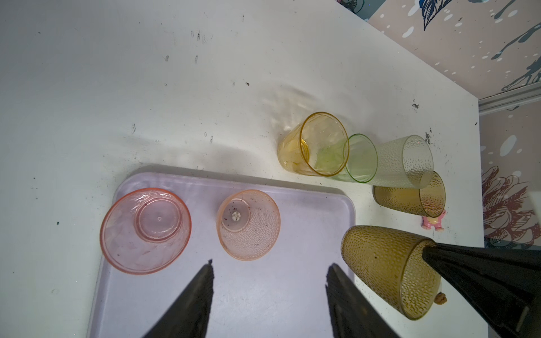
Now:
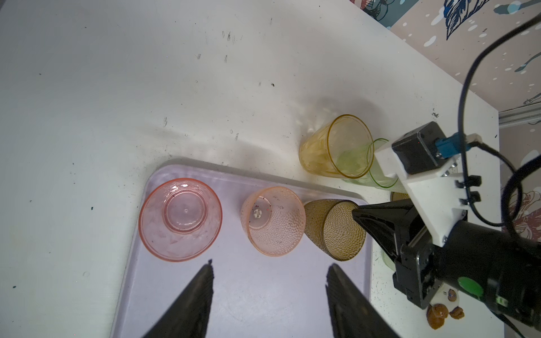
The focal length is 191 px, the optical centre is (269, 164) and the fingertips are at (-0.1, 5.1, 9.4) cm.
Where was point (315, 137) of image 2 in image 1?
[291, 136]
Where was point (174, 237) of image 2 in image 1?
[147, 247]
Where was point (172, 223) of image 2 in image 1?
[145, 232]
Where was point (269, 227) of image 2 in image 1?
[248, 229]
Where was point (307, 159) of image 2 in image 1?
[285, 158]
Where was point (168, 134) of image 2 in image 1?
[138, 141]
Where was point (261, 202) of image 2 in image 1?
[239, 204]
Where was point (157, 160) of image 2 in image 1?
[127, 168]
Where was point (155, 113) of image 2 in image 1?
[121, 121]
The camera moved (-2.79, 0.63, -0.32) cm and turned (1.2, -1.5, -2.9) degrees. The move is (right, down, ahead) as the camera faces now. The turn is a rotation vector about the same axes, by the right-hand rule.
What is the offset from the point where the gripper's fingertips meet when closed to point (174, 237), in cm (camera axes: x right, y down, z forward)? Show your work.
Same point in image 1: (147, 247)
Lens distortion: small
Without the rotation = (147, 247) rotated by (-1.2, 1.5, 2.9) degrees = (149, 244)
Parallax in x = 149 − 174 = -25 px
Pixels from centre = 149 − 269 = -120 px
Depth = (focal length × move right − pixels from centre × move ahead) ÷ parallax = (191 × (-2.79) − (-120) × (-0.32)) ÷ (-25) = (-532.89 − 38.4) ÷ (-25) = -571.29 ÷ (-25) = 22.9 cm
Right of the camera ≈ -11.4 cm
Down from the camera ≈ 8.1 cm
From the fingertips = (right, down, depth) − fingertips = (-11.4, 8.1, 22.9) − (-0.1, 5.1, 9.4) = (-11.3, 3.0, 13.5) cm
Would closing now pinch that exact spot? no
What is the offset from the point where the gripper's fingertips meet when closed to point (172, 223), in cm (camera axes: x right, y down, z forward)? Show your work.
Same point in image 1: (145, 232)
Lens distortion: small
Without the rotation = (145, 232) rotated by (-1.2, 1.5, 2.9) degrees = (148, 229)
Parallax in x = 148 − 172 = -24 px
Pixels from centre = 148 − 269 = -121 px
Depth = (focal length × move right − pixels from centre × move ahead) ÷ parallax = (191 × (-2.79) − (-121) × (-0.32)) ÷ (-24) = (-532.89 − 38.72) ÷ (-24) = -571.61 ÷ (-24) = 23.8 cm
Right of the camera ≈ -12.1 cm
Down from the camera ≈ 6.9 cm
From the fingertips = (right, down, depth) − fingertips = (-12.1, 6.9, 23.8) − (-0.1, 5.1, 9.4) = (-12.0, 1.8, 14.4) cm
Would closing now pinch that exact spot? no
